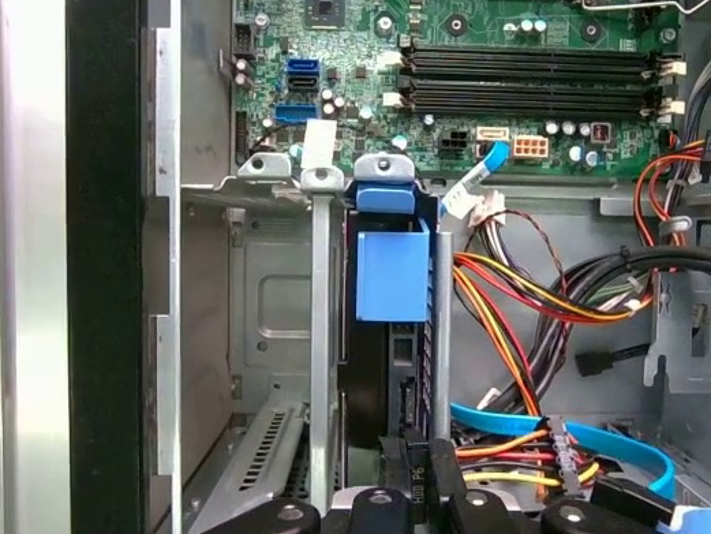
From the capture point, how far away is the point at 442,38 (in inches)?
11.35

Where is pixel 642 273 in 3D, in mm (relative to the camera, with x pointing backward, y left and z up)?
(-290, -159, -4)

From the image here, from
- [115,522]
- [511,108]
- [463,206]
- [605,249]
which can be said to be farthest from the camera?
[605,249]

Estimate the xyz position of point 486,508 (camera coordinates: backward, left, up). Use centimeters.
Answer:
(-10.7, -2.6, -4.8)

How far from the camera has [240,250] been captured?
31.3cm

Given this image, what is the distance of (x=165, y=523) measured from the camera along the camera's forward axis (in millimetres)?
155

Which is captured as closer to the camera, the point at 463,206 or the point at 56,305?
the point at 463,206

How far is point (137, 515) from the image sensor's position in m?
0.147

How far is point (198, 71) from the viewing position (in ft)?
0.798

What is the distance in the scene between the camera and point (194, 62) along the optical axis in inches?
9.33

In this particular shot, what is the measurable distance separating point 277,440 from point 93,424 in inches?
4.91

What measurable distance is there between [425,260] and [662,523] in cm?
8.6

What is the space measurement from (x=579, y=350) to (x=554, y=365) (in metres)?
0.080

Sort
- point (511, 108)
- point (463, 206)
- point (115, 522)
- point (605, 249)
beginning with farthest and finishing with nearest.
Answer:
point (605, 249), point (511, 108), point (463, 206), point (115, 522)

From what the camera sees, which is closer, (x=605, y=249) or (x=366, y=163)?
(x=366, y=163)

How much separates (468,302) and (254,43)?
0.175m

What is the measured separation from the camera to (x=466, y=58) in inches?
11.15

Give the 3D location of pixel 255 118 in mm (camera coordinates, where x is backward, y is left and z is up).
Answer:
(-292, 53, 80)

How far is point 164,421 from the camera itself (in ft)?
0.496

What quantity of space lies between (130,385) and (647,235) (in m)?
0.260

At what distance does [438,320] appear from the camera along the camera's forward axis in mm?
168

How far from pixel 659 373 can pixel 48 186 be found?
13.75 inches

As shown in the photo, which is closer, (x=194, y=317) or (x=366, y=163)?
(x=366, y=163)
